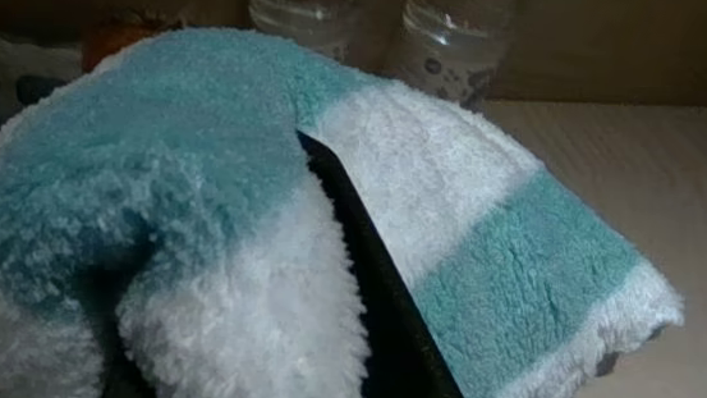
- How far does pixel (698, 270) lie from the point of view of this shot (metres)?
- Approx. 0.545 metres.
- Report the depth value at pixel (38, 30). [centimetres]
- Approx. 49.3 centimetres.
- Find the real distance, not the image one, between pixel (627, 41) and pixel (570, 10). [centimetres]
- Approx. 5.5 centimetres.
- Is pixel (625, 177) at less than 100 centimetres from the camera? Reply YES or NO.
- YES.
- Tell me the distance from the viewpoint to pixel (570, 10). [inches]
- Approx. 22.2 inches.
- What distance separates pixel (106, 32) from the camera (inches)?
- Approx. 14.8 inches.
